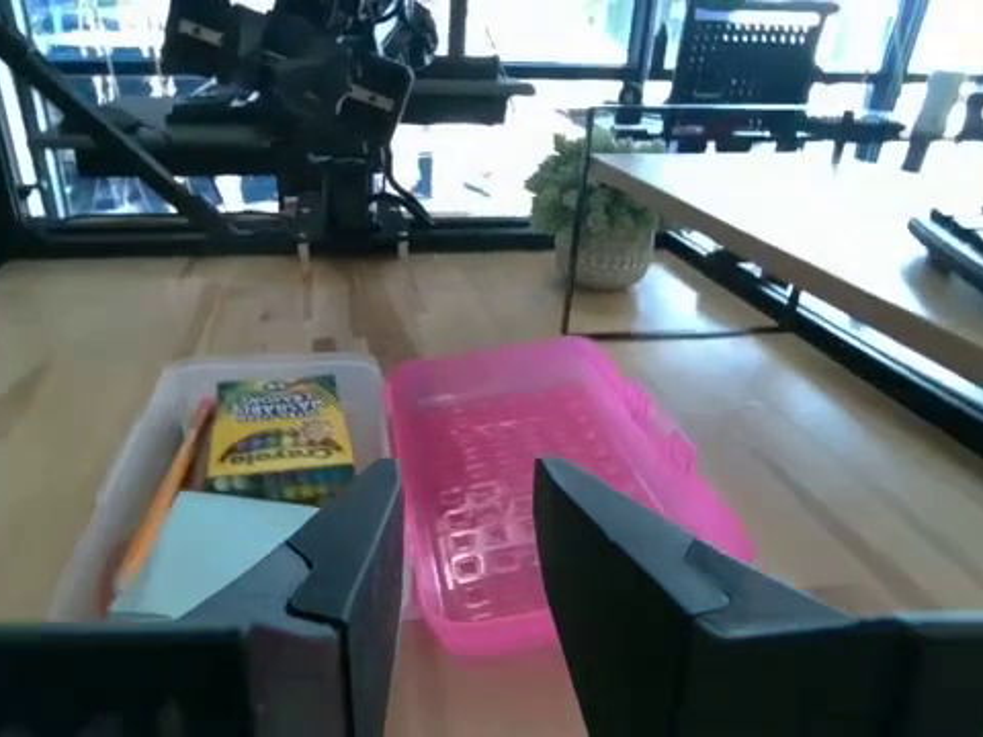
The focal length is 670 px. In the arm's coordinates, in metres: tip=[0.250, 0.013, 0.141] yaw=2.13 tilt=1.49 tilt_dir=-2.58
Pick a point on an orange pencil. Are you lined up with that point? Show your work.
Orange pencil: pixel (160, 502)
Spot straight below the gripper: below the picture
Error right in the picture ≈ -0.126 m
Error up in the picture ≈ 0.160 m
Picture right, in the arm's axes = (cos(yaw), sin(yaw)) = (cos(2.13), sin(2.13)) = (-0.531, 0.848)
Picture up, in the arm's axes = (-sin(yaw), cos(yaw)) = (-0.848, -0.531)
Move = error right · picture right + error up · picture up = -0.126 · (-0.531, 0.848) + 0.160 · (-0.848, -0.531) = (-0.069, -0.192) m
New position = tip + move = (0.250, 0.013) + (-0.069, -0.192) = (0.181, -0.179) m
Length of the move = √((-0.069)² + (-0.192)²) = 0.204 m
Lined up (within 0.02 m)? 0.204 ≥ 0.02, so no
